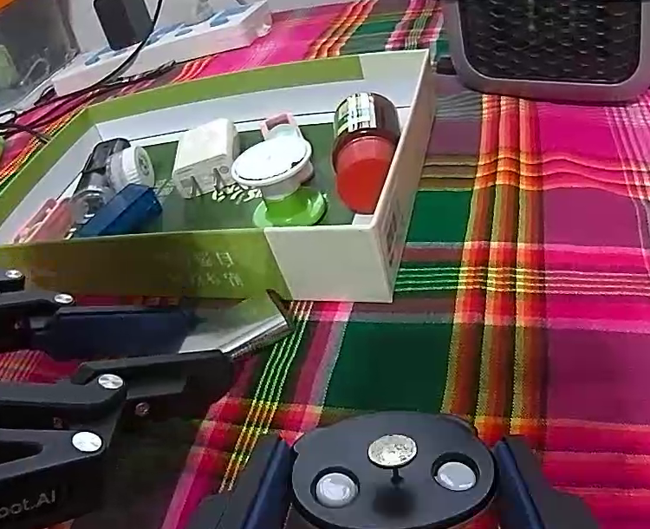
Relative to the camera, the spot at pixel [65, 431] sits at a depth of 110 mm.
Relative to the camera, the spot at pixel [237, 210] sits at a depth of 250 mm.
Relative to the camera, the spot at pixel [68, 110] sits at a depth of 489 mm.
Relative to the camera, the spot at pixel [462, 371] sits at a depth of 156 mm.
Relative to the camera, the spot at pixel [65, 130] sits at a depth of 324 mm.
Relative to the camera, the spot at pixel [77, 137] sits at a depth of 335 mm.
